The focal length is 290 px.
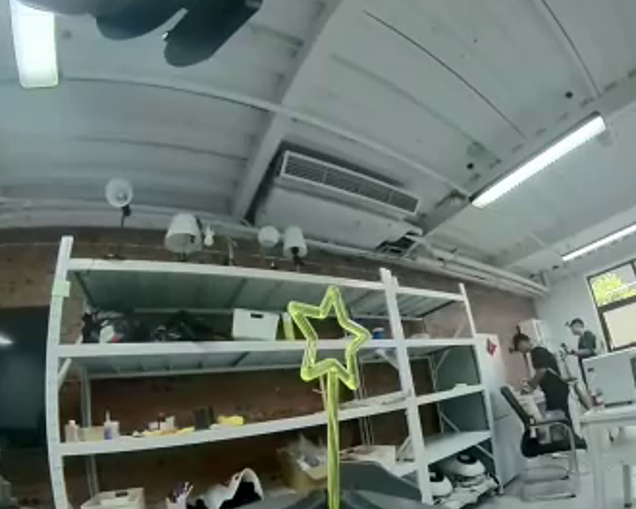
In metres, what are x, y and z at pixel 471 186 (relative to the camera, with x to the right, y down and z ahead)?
(1.600, -0.794, 2.970)

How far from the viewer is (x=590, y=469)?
165.0 cm

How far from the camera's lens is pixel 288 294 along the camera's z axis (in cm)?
208.1

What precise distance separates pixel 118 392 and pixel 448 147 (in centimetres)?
322.7

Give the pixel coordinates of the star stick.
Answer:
(332,496)

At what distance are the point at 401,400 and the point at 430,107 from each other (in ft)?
7.162

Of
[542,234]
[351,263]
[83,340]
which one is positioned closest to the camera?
[83,340]

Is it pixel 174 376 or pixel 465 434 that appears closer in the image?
pixel 174 376

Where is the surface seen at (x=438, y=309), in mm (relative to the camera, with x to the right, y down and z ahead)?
(1322, 556, 2995)

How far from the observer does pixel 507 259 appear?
4349 millimetres

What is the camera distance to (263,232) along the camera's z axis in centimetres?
199.8

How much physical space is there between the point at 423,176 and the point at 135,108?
2.446 meters

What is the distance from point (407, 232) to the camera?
10.286ft

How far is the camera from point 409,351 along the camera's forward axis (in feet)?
8.179

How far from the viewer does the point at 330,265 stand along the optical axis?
9.876 feet

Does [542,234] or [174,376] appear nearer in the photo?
[174,376]

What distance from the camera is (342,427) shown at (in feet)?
7.070

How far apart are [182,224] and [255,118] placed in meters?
0.946
